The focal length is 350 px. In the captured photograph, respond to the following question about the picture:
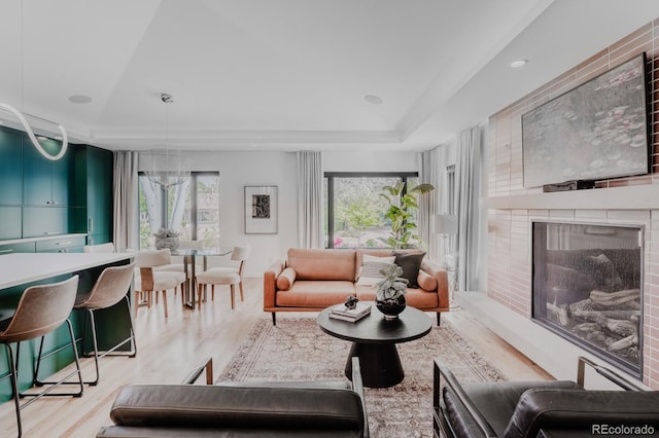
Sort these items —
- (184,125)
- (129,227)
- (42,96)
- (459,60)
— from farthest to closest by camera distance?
(129,227), (184,125), (42,96), (459,60)

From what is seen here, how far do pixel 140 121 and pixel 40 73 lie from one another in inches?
57.7

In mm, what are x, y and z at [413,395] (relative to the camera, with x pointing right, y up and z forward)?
(566, -1190, 2332)

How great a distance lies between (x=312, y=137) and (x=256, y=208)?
173 cm

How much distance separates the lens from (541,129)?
2.99 metres

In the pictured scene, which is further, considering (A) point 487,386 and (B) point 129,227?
(B) point 129,227

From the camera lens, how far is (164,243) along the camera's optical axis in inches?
181

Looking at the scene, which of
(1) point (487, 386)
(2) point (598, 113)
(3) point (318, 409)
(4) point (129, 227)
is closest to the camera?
(3) point (318, 409)

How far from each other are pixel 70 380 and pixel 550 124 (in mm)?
4243

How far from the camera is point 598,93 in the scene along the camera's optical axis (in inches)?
92.3

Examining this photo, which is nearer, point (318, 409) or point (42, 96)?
point (318, 409)

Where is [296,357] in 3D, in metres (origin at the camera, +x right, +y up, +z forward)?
(-0.29, -1.18, 2.95)

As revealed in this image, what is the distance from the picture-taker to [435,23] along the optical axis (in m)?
2.53

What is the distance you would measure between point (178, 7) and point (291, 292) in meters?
2.78

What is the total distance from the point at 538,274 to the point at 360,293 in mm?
1678

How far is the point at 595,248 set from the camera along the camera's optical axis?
250 cm

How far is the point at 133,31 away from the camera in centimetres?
324

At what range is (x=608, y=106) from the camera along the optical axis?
227 centimetres

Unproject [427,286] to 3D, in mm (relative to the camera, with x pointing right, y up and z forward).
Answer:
(1024, -702, 3602)

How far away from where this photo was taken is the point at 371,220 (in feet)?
21.2

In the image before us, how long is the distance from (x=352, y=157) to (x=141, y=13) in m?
4.03

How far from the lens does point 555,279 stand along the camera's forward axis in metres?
2.96
